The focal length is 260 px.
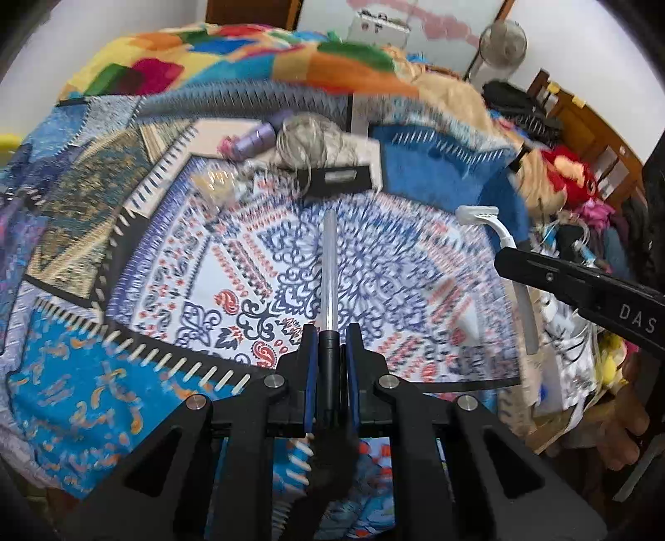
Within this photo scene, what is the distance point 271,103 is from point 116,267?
0.300m

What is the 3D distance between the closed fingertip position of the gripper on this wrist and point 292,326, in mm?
30

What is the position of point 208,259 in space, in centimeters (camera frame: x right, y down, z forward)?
(-8.3, -0.6, 15.6)

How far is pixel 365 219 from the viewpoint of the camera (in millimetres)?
205

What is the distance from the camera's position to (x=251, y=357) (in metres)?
0.134

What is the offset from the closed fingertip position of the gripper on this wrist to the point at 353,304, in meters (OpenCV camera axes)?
(0.013, -0.012, 0.035)

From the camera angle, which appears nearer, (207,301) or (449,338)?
(207,301)

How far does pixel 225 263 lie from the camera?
0.157 m

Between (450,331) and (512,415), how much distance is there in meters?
0.099

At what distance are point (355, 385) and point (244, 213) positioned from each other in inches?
5.90

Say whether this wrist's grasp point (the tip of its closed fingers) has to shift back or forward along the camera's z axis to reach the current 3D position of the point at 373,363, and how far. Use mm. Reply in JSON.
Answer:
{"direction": "back", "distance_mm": 41}

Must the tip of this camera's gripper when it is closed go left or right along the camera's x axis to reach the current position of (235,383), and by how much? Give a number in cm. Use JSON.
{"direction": "left", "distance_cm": 5.4}

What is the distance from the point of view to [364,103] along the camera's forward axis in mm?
304

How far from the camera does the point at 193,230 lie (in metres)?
0.163

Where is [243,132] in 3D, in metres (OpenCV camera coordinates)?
(-0.095, -0.144, 0.231)

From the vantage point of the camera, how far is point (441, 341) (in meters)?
0.165

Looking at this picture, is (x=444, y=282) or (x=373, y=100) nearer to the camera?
(x=444, y=282)

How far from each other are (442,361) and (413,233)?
0.356ft

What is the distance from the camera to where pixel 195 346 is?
0.127 m

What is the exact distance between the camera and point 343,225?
19.7cm

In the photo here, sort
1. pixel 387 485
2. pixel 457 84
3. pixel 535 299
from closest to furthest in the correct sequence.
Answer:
pixel 387 485 → pixel 535 299 → pixel 457 84

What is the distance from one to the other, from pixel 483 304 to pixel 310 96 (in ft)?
1.090

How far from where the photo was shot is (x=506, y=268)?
12.4 centimetres

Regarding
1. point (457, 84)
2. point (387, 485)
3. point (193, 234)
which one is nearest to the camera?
point (387, 485)

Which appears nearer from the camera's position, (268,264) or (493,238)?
(268,264)

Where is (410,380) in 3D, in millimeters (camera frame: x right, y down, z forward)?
(49, 71, 146)

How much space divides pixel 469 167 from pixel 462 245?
21.7 centimetres
